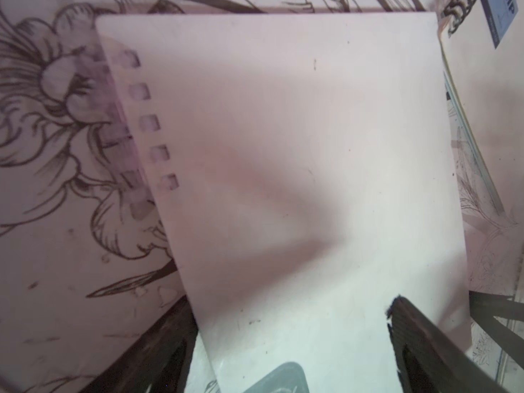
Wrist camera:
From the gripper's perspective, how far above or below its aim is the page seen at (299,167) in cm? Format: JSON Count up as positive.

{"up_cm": 4.0}

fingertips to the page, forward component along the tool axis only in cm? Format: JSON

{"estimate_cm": 3.7}

